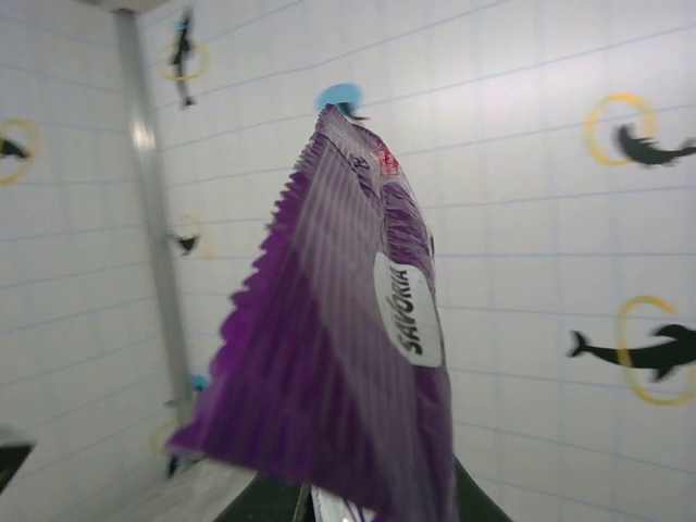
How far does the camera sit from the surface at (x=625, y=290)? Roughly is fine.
The camera is 0.49 m from the surface at (x=625, y=290).
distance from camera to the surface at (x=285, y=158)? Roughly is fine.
Looks like 0.72 m.
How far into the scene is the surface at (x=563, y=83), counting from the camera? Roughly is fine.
Roughly 0.49 m from the viewpoint.
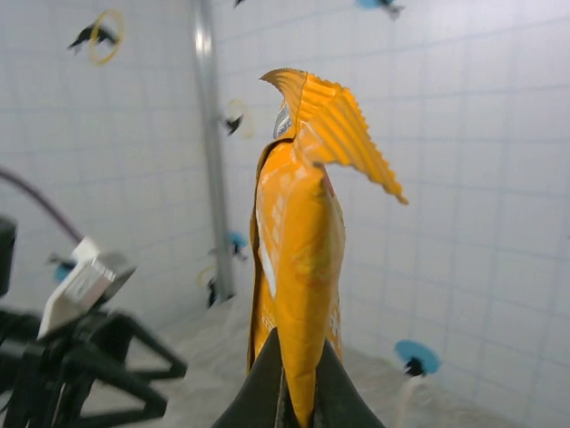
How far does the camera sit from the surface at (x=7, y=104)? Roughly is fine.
The camera is 0.64 m from the surface at (x=7, y=104).
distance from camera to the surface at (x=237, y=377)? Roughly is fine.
Looks like 0.69 m.
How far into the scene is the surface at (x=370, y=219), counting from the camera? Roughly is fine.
Roughly 0.69 m from the viewpoint.
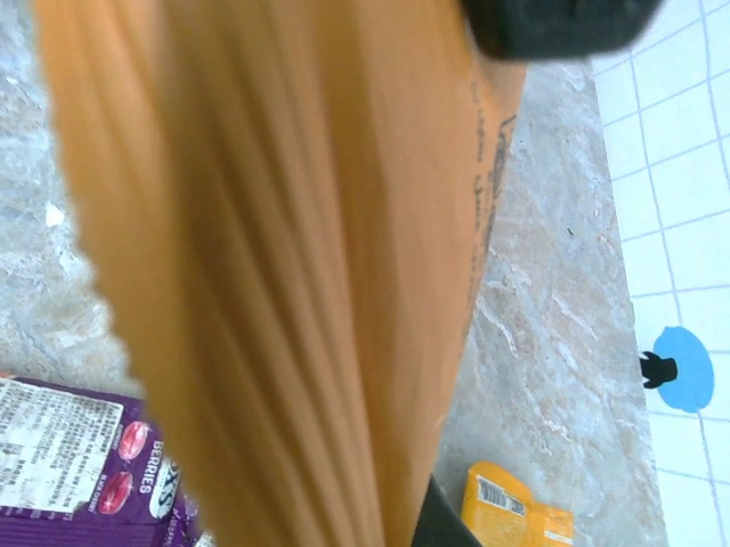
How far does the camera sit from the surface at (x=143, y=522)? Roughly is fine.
The camera is 0.21 m from the surface at (x=143, y=522).
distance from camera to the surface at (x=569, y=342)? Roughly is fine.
Looks like 0.43 m.
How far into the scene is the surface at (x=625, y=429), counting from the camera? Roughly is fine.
Roughly 0.45 m from the viewpoint.
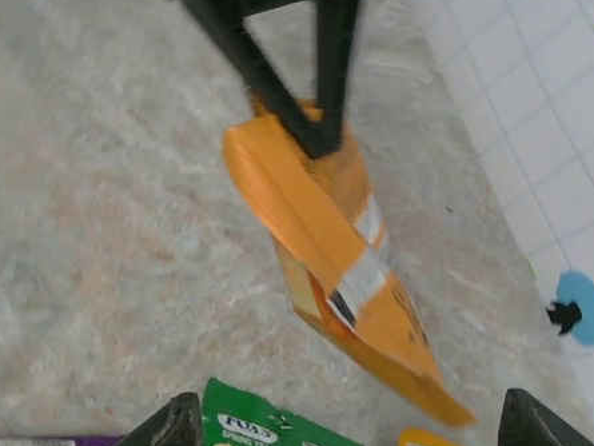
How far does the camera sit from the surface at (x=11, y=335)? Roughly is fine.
The camera is 0.34 m from the surface at (x=11, y=335).
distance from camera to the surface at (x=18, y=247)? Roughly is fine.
Looks like 0.36 m.
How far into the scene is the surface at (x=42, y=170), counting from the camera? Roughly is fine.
Roughly 0.40 m from the viewpoint.
